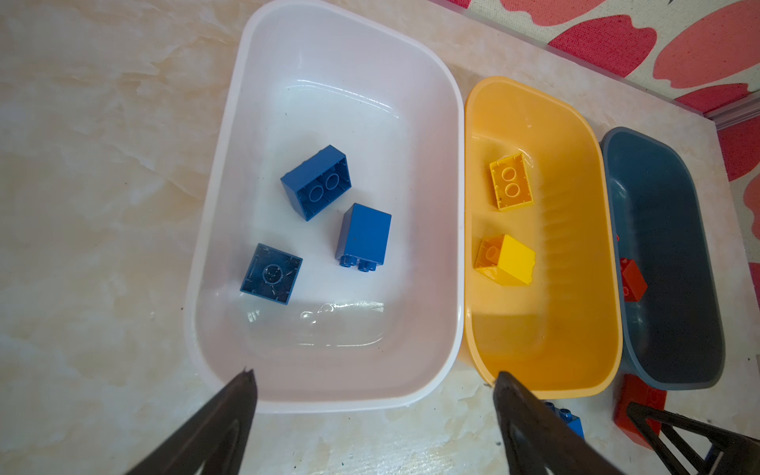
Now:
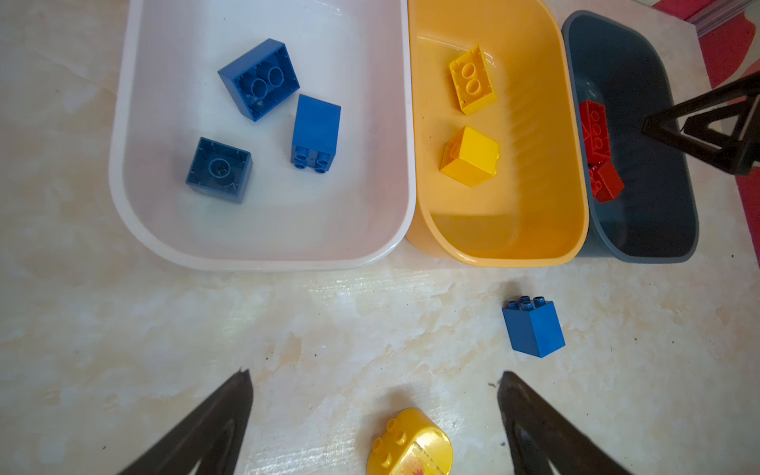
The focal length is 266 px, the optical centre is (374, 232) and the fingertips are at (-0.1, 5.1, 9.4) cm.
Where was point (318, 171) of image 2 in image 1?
[362, 270]
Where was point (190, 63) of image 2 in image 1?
[251, 162]
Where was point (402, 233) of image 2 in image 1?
[449, 367]
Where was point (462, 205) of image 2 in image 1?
[493, 305]
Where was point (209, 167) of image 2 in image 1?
[263, 273]
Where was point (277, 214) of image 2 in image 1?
[320, 317]
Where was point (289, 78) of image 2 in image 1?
[343, 180]
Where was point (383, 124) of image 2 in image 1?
[428, 229]
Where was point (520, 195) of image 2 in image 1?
[550, 296]
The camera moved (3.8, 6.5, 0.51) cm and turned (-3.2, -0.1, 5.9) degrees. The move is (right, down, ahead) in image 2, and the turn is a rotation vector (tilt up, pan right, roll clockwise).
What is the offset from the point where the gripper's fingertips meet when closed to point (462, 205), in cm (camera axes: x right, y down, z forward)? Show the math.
Match in image 1: (493, 305)
Lens distortion: small, but non-square pixels can throw off triangulation
Depth by eye ≈ 26.5 cm
Right of the camera ≈ 8.7 cm
Down from the camera ≈ -2.5 cm
Offset = (right, down, depth) - fingertips = (8.7, -2.5, 26.5) - (-0.1, 5.1, 9.4) = (8.8, -7.6, 17.1) cm
Would closing now pinch that exact spot? no
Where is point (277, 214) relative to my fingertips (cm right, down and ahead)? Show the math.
Match in image 1: (320, 317)
Lens distortion: small, but non-square pixels can throw off triangulation
Depth by eye ≈ 20.9 cm
Right of the camera = (x - centre x) × depth / focal length = (277 - 374) × 20.9 / 266 = -7.6 cm
Down from the camera = (y - centre y) × depth / focal length = (214 - 232) × 20.9 / 266 = -1.4 cm
Offset = (right, down, depth) - fingertips = (-7.6, -1.4, 20.9) - (-0.1, 5.1, 9.4) = (-7.5, -6.5, 11.5) cm
Would closing now pinch that exact spot? no
